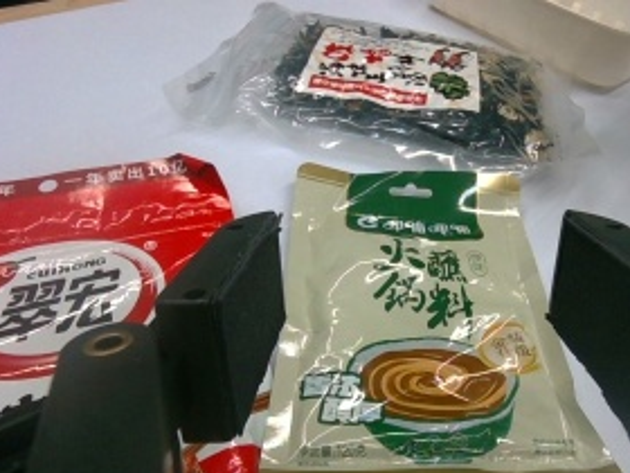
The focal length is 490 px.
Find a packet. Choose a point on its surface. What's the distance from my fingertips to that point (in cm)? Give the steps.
Where the fingertips would meet: at (410, 249), depth ≈ 10.8 cm
Packet: at (345, 82), depth ≈ 32.7 cm
Forward = object depth − fingertip depth = 32.7 − 10.8 = 21.9 cm
Right of the fingertips ≈ -3.4 cm
Down from the fingertips ≈ -12.2 cm
Distance = √(forward² + right² + down²) = √(21.9² + (-3.4)² + (-12.2)²) = 25.3 cm
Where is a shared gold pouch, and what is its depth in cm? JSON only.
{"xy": [424, 404], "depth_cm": 19.0}
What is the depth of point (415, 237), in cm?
25.3
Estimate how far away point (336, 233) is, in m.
0.253
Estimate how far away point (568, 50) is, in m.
0.411
